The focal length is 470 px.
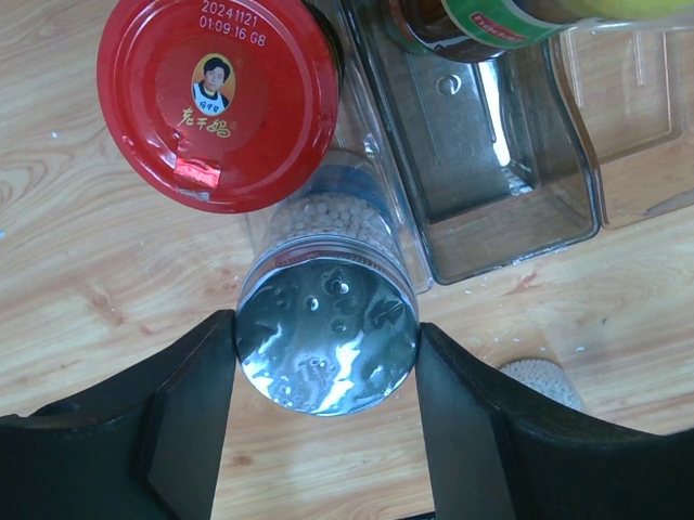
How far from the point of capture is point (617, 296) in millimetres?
315

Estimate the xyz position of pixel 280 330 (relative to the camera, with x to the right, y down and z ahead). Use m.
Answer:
(-0.019, 0.020, 0.130)

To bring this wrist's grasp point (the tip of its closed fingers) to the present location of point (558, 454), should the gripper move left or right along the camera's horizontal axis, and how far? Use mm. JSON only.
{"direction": "right", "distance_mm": 31}

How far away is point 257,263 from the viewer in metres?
0.14

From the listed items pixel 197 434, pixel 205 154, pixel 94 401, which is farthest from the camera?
pixel 205 154

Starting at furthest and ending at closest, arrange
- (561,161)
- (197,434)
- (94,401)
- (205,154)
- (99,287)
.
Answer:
(99,287) → (561,161) → (205,154) → (197,434) → (94,401)

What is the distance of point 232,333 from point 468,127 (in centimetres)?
19.3

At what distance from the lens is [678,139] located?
270 millimetres

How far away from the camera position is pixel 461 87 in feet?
0.84

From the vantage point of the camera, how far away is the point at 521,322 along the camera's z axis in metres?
0.32

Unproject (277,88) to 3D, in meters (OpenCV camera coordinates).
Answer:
(-0.018, -0.045, 0.122)

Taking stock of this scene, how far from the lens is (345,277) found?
0.13 m

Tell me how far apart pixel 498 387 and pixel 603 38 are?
23.3cm

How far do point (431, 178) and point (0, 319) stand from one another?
31.1 centimetres

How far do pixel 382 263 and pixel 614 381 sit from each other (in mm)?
298

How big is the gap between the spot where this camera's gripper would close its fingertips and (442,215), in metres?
0.16

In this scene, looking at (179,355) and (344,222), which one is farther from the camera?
(344,222)

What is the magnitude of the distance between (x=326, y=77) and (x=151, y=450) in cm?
9.7

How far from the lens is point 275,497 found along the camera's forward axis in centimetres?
40.4

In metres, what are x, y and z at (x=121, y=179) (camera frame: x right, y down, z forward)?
(-0.135, -0.048, 0.275)

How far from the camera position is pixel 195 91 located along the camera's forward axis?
12.2 cm

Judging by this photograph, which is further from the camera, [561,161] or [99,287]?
[99,287]

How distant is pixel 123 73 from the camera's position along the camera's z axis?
120 mm

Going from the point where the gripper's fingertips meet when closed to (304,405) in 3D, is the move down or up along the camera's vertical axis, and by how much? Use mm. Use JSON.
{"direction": "down", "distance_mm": 22}

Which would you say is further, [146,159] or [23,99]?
[23,99]

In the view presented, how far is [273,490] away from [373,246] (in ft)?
1.11

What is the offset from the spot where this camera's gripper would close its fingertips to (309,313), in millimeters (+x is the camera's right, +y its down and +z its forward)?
(-4, -5, -20)
